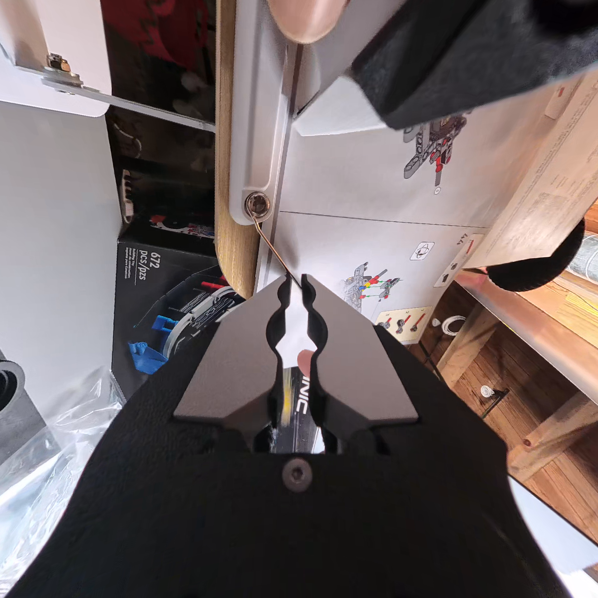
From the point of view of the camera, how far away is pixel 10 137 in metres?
0.156

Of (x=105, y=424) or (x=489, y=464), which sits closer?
(x=489, y=464)

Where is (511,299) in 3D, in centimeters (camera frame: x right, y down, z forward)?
(169.3, 0.1, 199.5)

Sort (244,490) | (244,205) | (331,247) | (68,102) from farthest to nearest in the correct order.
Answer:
(68,102) → (331,247) → (244,205) → (244,490)

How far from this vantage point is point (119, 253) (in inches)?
10.69

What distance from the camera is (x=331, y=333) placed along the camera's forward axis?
0.091 m

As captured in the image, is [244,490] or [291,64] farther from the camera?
[291,64]

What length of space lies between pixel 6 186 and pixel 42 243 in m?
0.043

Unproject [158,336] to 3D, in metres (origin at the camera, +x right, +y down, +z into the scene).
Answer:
(-0.162, 0.043, 0.290)

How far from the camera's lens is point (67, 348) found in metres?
0.228

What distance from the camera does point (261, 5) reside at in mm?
74

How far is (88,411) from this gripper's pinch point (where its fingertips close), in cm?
27.1

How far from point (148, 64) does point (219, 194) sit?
1.134m

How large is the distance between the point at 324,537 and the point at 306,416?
300 millimetres

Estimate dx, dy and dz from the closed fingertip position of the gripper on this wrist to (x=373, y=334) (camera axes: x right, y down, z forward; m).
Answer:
(0.027, 0.027, -0.063)

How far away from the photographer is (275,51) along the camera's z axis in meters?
0.080

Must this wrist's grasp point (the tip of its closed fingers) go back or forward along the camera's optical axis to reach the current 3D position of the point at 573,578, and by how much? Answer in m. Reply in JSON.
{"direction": "forward", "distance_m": 0.035}

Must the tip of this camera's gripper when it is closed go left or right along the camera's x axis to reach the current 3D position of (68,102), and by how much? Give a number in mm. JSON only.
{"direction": "left", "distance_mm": 169}

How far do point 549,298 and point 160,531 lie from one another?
2.658m

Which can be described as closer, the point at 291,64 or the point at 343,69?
the point at 343,69

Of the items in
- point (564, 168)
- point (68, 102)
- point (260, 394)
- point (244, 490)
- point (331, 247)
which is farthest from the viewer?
point (564, 168)

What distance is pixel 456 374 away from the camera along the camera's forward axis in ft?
11.071

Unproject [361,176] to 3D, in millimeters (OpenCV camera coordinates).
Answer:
(31, -60, 123)

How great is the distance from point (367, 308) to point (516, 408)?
337.3 centimetres

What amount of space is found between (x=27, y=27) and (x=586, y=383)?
7.612 feet

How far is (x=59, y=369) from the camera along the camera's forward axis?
224 mm

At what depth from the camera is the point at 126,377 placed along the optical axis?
0.300m
